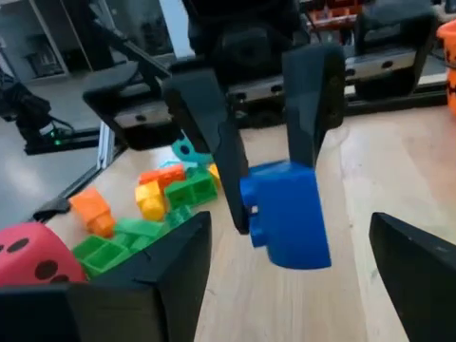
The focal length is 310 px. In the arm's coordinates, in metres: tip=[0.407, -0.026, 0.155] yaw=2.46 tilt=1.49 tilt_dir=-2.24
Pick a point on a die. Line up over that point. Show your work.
Die: at (21, 256)
Going straight down, the gripper lands at: (294, 226)
Error right in the picture ≈ -0.221 m
Error up in the picture ≈ 0.100 m, after correcting for the viewing angle (in raw pixels, the point is below the landing spot)
Picture right, in the arm's axes = (cos(yaw), sin(yaw)) = (cos(2.46), sin(2.46)) = (-0.777, 0.630)
Picture up, in the arm's axes = (-sin(yaw), cos(yaw)) = (-0.630, -0.777)
Move = error right × picture right + error up × picture up = -0.221 × (-0.777, 0.630) + 0.100 × (-0.630, -0.777) = (0.109, -0.217) m
Goal = tip + move = (0.407, -0.026) + (0.109, -0.217) = (0.516, -0.243) m
Length of the move = √(0.109² + (-0.217)²) = 0.243 m
Lined up before moving (within 0.02 m)? 0.243 ≥ 0.02, so no
